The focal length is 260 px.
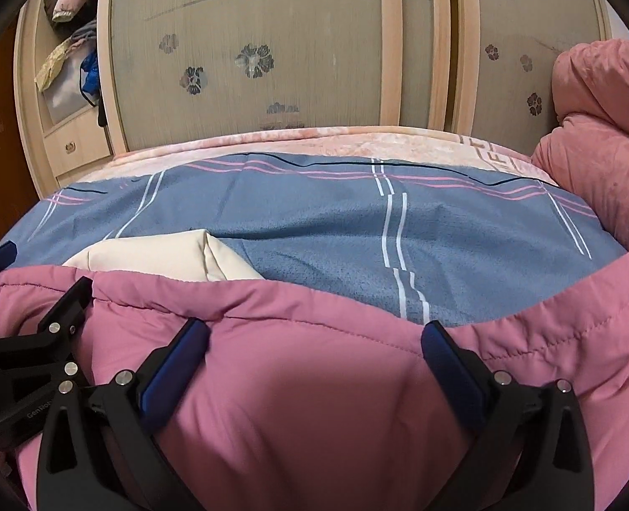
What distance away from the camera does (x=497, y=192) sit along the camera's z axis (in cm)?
30.4

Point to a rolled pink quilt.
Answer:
[604, 146]

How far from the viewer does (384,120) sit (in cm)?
57.0

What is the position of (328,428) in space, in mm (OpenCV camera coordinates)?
(6, 73, 90)

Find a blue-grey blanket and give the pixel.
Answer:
(341, 222)

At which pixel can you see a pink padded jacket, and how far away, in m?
[320,397], 0.100 m

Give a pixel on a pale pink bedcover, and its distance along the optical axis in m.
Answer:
[320,140], 0.485 m

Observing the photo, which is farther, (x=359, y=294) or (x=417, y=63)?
(x=417, y=63)

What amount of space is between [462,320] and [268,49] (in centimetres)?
64.4

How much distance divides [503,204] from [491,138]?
49.7cm

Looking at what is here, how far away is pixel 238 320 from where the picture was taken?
0.134m

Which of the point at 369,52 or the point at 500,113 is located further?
the point at 500,113

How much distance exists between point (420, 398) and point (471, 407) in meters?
0.039

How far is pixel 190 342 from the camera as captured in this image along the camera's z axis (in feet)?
0.333

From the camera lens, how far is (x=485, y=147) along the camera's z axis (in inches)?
19.17

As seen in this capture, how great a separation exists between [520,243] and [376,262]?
0.179 metres

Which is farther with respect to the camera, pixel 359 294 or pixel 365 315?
pixel 359 294

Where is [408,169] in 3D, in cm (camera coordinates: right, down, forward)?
(13.6, -12.4, 33.8)

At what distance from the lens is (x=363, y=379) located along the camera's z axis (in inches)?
4.23

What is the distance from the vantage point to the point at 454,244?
209mm

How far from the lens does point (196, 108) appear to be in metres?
0.538
